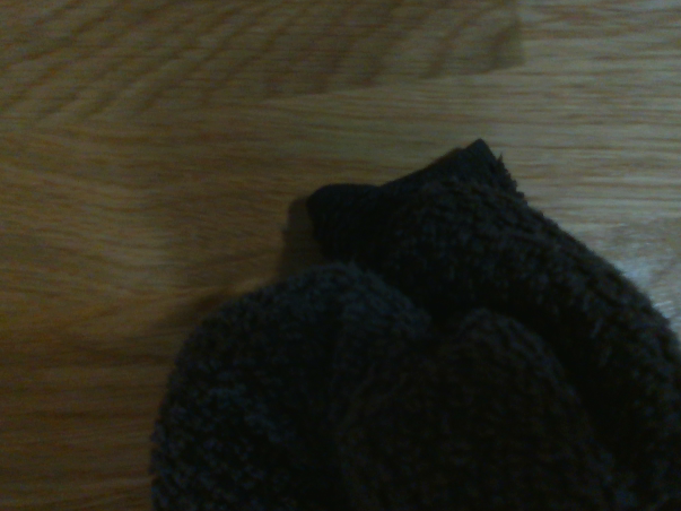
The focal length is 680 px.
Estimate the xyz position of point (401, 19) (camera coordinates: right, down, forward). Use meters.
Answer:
(0.018, -0.069, 0.201)

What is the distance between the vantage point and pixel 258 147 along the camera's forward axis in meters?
0.195

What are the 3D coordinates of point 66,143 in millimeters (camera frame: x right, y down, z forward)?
(-77, -32, 194)

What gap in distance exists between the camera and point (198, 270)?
7.48 inches

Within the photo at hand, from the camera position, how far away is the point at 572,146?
197 mm

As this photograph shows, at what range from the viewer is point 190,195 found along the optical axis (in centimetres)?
19.3

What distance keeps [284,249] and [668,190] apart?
111 millimetres

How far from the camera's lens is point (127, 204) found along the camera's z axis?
0.630ft

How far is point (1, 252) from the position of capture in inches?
7.45

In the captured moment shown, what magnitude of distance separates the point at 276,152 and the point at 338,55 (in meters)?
0.034

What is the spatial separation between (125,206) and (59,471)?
0.072 m

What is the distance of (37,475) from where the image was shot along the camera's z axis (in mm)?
182

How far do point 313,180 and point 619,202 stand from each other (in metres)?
0.087

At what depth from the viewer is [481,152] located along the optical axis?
188mm

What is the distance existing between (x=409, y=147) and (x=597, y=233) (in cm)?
5.9

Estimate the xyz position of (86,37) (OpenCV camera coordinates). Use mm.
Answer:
(-73, -62, 198)

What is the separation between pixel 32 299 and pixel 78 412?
33 millimetres

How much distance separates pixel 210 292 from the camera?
0.621 feet
